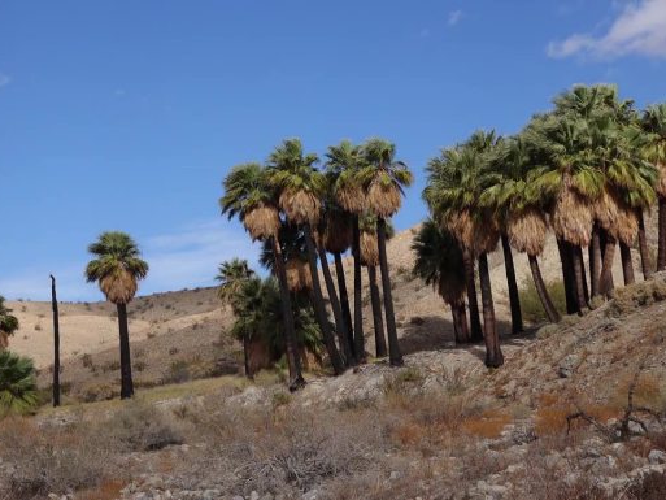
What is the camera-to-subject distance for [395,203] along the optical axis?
1702 inches

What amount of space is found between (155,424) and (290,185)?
1841 cm

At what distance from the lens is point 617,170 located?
3705 cm

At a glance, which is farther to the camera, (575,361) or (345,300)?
(345,300)

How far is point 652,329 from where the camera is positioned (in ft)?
98.3

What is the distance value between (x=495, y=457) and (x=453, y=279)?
115ft

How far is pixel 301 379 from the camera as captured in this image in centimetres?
4483

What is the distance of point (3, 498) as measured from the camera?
63.8 feet

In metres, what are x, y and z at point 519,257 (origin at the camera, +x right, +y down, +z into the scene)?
(15.71, 0.65, 73.97)

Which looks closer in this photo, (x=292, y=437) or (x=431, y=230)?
(x=292, y=437)

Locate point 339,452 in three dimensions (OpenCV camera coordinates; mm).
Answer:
(136, 4251, 18440)

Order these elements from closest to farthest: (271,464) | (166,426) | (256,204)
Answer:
(271,464) → (166,426) → (256,204)

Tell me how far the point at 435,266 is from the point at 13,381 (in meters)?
24.4

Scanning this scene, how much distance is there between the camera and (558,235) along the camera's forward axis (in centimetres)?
3750

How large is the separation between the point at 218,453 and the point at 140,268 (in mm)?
36819

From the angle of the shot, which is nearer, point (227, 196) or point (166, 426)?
point (166, 426)

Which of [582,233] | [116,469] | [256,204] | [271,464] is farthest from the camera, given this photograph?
[256,204]

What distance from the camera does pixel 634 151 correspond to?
39.0 m

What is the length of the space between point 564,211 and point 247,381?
74.0 ft

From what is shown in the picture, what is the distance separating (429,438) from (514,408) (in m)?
7.04

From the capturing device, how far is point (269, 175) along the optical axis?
4622 cm

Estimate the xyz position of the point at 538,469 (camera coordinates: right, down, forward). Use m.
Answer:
(3.51, 3.76, 15.08)

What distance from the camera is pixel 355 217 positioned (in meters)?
46.9
